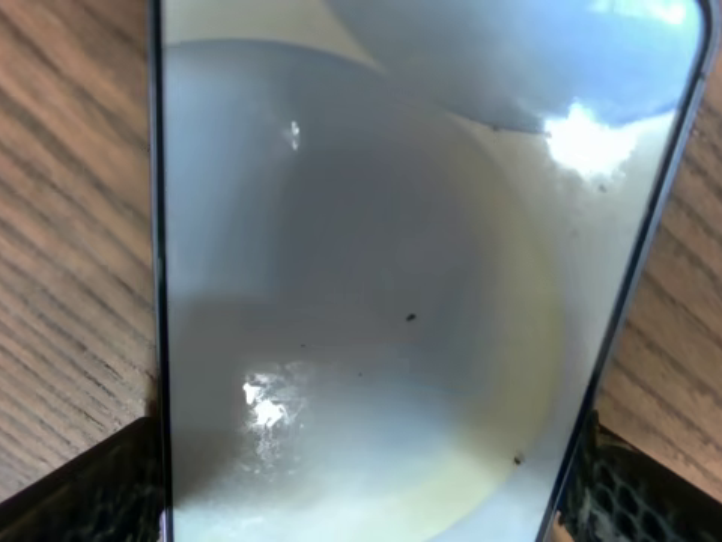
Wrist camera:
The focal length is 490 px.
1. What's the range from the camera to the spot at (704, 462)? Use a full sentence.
Seen from the camera, the spot at (704, 462) lies at a depth of 10.1 cm.
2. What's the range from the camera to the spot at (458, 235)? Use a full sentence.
Seen from the camera, the spot at (458, 235) lies at a depth of 7.9 cm.
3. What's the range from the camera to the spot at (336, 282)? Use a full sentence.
Seen from the camera, the spot at (336, 282) lies at a depth of 8.1 cm.
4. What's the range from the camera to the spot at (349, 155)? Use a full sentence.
Seen from the camera, the spot at (349, 155) lies at a depth of 7.6 cm.
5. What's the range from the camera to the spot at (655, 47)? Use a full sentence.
Seen from the camera, the spot at (655, 47) lies at a depth of 7.1 cm.
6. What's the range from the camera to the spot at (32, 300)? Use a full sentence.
Seen from the camera, the spot at (32, 300) lies at a depth of 8.9 cm.
